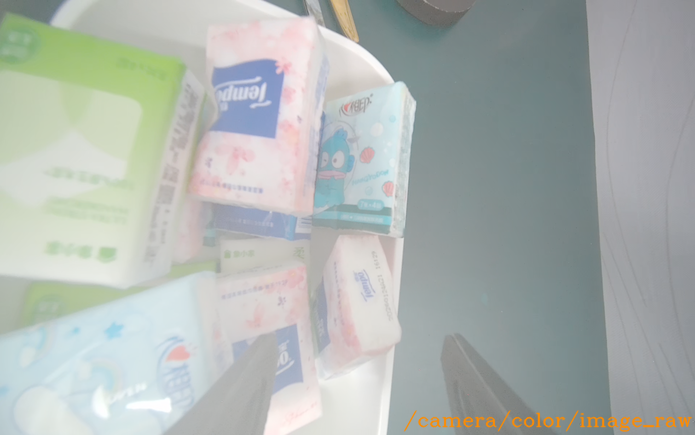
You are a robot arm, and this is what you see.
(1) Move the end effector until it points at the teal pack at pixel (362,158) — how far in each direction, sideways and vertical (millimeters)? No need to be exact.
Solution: 0 mm to the left, 54 mm up
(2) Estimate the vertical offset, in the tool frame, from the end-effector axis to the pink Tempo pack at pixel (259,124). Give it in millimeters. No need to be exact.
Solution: 74 mm up
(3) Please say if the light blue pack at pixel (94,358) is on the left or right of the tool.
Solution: Left
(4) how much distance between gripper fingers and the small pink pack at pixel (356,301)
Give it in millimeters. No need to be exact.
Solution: 27 mm
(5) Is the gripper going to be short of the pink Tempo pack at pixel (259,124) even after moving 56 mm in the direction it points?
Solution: No
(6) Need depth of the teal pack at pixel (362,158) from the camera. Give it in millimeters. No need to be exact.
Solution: 132 mm
